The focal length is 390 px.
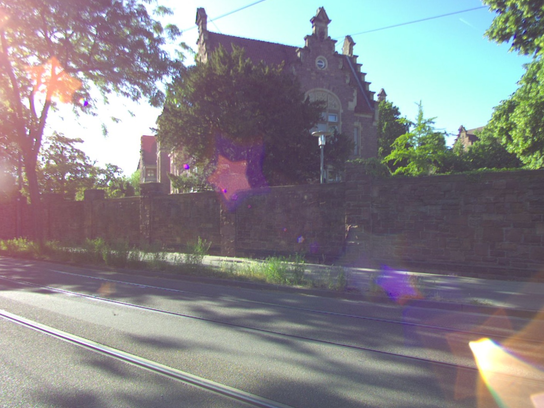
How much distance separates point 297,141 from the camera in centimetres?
1789

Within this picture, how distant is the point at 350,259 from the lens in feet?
34.7

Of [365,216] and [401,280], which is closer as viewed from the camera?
[401,280]

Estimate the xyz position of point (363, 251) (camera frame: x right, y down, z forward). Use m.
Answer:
(2.41, 1.22, 10.38)

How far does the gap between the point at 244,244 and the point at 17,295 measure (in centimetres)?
670

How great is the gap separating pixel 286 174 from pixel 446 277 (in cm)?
1203

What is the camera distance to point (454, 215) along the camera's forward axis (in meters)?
9.14

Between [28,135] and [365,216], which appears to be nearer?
[365,216]

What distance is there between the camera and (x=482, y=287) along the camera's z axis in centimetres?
760

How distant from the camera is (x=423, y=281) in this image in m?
8.32

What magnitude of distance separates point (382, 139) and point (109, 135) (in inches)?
2275

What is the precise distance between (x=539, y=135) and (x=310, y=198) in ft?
31.2

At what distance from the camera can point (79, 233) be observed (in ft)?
64.8

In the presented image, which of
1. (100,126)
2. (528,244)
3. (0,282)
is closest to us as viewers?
(528,244)

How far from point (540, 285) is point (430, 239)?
234 cm

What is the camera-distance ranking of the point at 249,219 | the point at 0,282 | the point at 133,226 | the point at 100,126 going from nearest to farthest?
the point at 0,282, the point at 249,219, the point at 133,226, the point at 100,126

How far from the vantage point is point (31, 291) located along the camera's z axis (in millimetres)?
8336

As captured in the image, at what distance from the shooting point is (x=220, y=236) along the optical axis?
13.7 metres

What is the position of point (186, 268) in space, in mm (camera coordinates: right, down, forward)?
(-2237, 1634, 10086)

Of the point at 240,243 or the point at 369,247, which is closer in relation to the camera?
the point at 369,247

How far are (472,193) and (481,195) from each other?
19cm

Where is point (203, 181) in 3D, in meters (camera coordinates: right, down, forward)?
(-4.10, -1.34, 23.38)

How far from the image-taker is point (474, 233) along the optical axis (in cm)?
890
